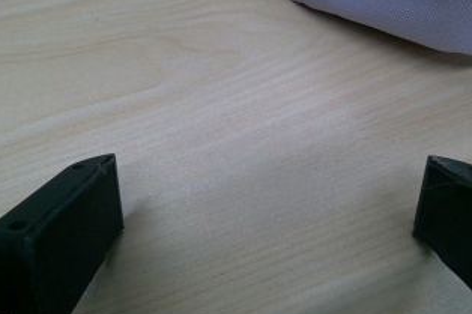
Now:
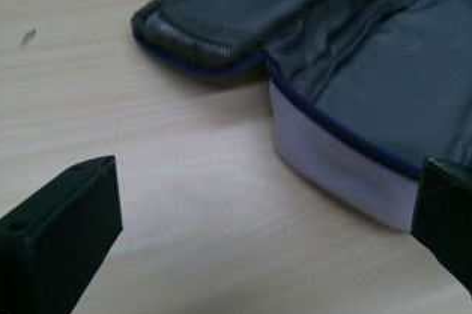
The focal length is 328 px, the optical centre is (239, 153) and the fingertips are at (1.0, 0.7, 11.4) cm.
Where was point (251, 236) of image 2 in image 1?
[266, 82]
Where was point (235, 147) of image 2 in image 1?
out of view
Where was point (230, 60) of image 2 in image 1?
out of view
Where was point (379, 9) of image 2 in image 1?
out of view
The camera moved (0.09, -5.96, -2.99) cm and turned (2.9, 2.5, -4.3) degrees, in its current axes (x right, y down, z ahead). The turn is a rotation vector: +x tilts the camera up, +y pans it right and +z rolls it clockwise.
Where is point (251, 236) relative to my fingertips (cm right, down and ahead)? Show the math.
Same point in image 1: (266, 82)
Lens distortion: small
Without the rotation = (266, 82) rotated by (-2.9, -2.5, 4.3) degrees = (256, 101)
Parallax in y = 101 - 236 = -135 px
Pixels from centre = 101 - 153 = -52 px
Depth = (focal length · move down - pixels from centre · move ahead) / parallax = (328 · (-5.96) - (-52) · (-2.99)) / (-135) = (-1954.88 - 155.48) / (-135) = -2110.36 / (-135) = 15.6 cm
Right of the camera = (x - centre x) · depth / focal length = (251 - 239) · 15.6 / 328 = 0.6 cm
Down from the camera = (y - centre y) · depth / focal length = (236 - 153) · 15.6 / 328 = 3.9 cm
Offset = (right, down, depth) - fingertips = (0.6, 3.9, 15.6) - (1.0, 0.7, 11.4) = (-0.4, 3.2, 4.2) cm
Is that point where the fingertips would close? no
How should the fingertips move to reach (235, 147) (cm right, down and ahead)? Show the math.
Same point in image 1: out of view, so can't triangulate
Estimated depth ≈ 17.9 cm
Right of the camera = (x - centre x) · depth / focal length = (235 - 239) · 17.9 / 328 = -0.2 cm
Down from the camera = (y - centre y) · depth / focal length = (147 - 153) · 17.9 / 328 = -0.3 cm
Offset = (right, down, depth) - fingertips = (-0.2, -0.3, 17.9) - (1.0, 0.7, 11.4) = (-1.2, -1.0, 6.5) cm
Is that point where the fingertips would close? no
